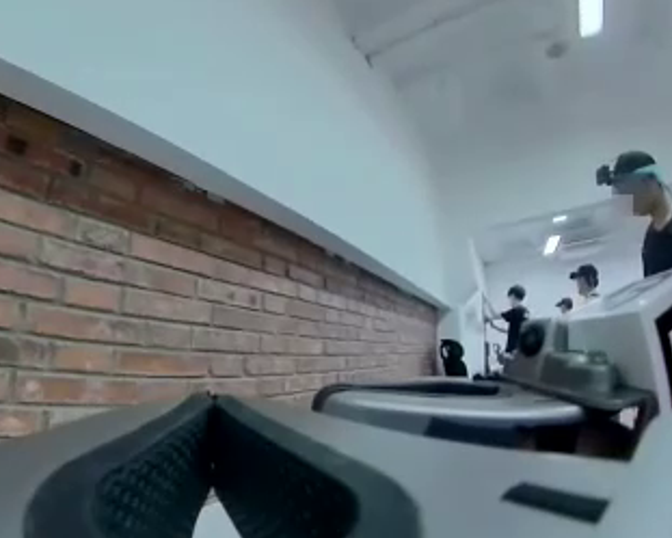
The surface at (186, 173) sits 2 feet from the camera.
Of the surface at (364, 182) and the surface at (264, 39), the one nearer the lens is the surface at (264, 39).
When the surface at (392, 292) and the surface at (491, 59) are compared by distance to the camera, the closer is the surface at (392, 292).
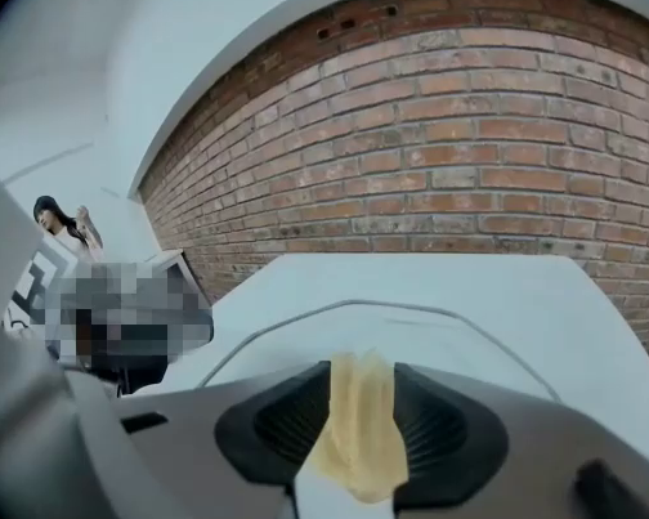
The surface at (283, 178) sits 2 feet from the camera.
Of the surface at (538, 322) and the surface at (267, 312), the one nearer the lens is the surface at (538, 322).
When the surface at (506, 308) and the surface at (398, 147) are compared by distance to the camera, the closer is the surface at (506, 308).
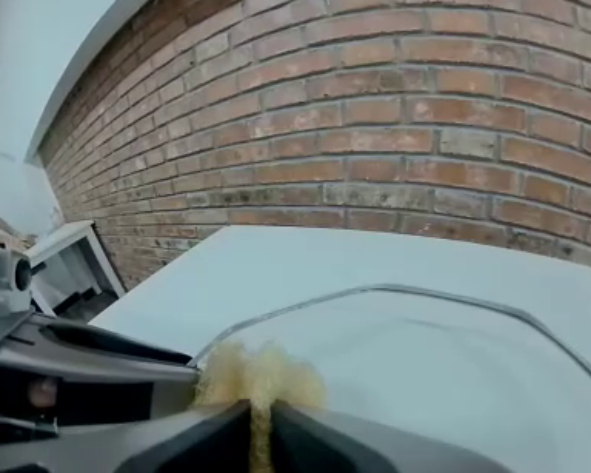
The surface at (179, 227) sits 3 feet from the camera.
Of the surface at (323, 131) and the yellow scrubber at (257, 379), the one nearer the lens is the yellow scrubber at (257, 379).
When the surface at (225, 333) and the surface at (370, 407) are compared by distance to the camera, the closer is the surface at (370, 407).
